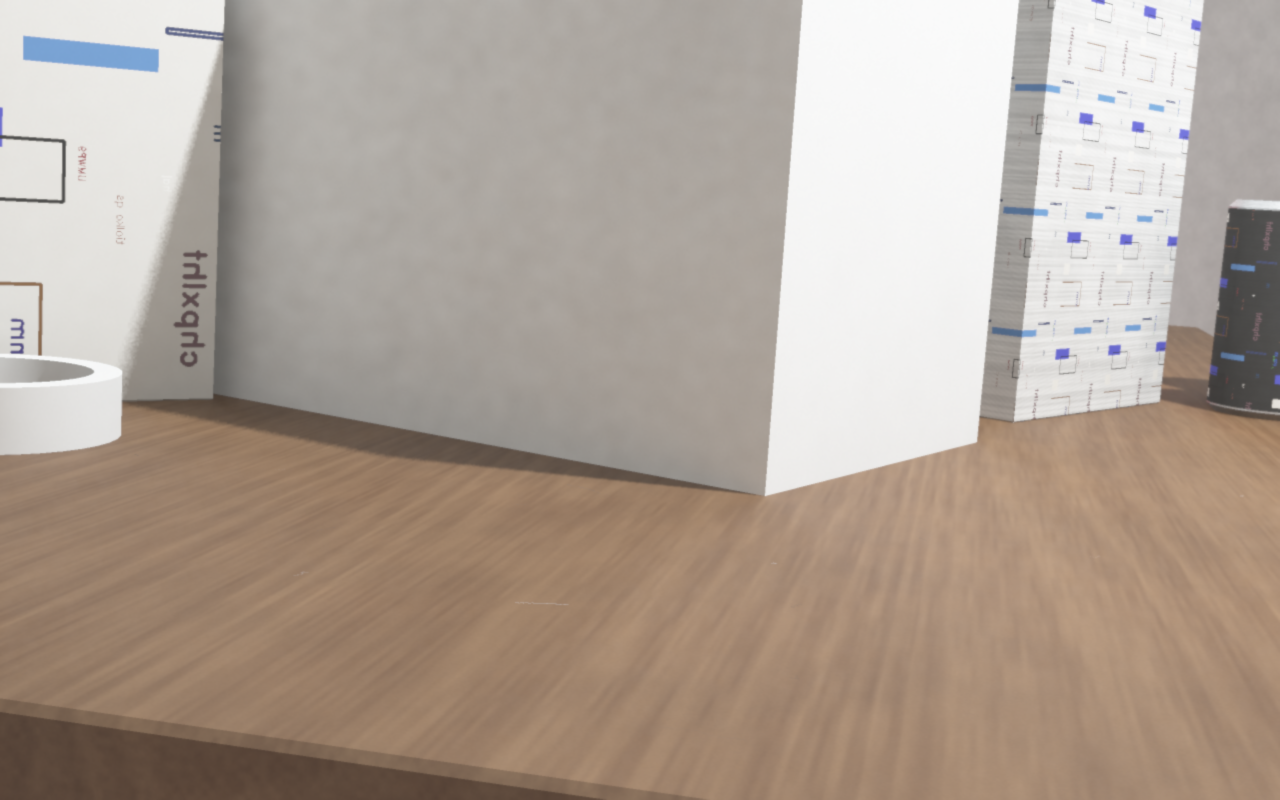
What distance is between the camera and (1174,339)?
1.451 meters

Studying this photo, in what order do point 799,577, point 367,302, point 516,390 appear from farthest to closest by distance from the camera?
point 367,302
point 516,390
point 799,577

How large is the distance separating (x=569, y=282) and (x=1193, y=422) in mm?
415

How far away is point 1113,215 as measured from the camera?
87.0cm

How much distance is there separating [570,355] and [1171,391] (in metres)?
0.536

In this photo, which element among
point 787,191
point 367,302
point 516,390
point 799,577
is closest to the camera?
point 799,577

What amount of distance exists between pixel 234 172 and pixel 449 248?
0.431ft

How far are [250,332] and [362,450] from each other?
0.445 ft

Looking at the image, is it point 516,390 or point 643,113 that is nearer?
point 643,113

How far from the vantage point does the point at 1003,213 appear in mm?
816

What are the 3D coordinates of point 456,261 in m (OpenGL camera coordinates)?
(-0.075, 0.057, -0.653)

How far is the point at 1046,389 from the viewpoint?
840 mm

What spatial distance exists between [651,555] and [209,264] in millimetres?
323

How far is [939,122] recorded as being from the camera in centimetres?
66.4

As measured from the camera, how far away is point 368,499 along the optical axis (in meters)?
0.529

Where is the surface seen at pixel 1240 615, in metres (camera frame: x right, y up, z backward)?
(0.169, -0.061, -0.450)

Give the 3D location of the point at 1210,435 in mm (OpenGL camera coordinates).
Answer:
(293, -18, -821)

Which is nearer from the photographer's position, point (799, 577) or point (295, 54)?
point (799, 577)

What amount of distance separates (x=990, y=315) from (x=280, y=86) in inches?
14.65

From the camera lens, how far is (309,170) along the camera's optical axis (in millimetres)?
696

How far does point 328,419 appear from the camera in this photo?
0.688 m

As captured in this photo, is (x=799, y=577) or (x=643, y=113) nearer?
(x=799, y=577)

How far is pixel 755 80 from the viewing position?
56.9 cm
